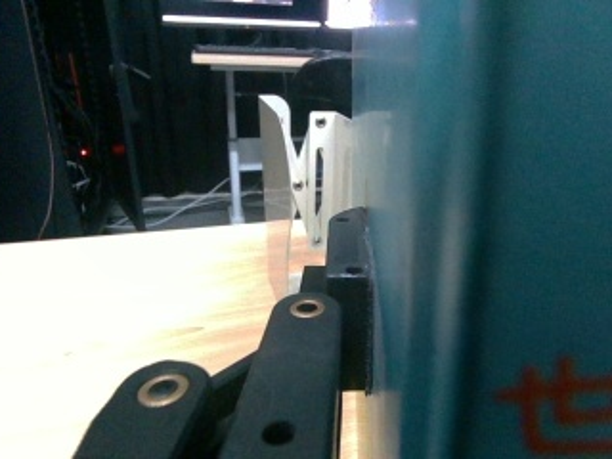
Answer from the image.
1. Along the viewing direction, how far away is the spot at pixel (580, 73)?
3.3 cm.
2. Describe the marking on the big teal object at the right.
It has a red-orange character printed near the bottom, partly cut off by the edge of the photo.
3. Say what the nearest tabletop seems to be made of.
It seems to be made of light-coloured wood or a wood-look laminate.
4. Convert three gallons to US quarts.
12 quarts
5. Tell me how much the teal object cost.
I can't tell what it cost from the photo.
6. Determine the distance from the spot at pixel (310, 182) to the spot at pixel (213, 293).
13.5 cm.
